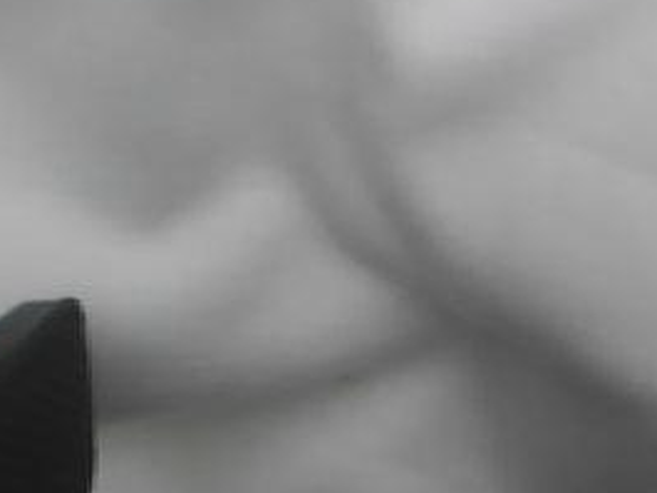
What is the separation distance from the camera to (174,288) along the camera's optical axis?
151mm

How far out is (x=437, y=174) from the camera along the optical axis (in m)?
0.132

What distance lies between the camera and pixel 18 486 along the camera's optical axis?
109mm

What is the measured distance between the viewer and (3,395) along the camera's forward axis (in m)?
0.105

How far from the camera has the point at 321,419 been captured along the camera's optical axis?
154mm

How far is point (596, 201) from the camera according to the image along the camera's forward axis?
123 mm

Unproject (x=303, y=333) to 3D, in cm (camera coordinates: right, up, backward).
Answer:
(-0.3, -1.0, -14.9)

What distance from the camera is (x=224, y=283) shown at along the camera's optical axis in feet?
0.492

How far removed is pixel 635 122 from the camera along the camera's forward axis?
122 millimetres

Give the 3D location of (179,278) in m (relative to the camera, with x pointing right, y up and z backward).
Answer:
(-0.018, -0.004, -0.151)

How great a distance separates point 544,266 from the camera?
0.411 feet
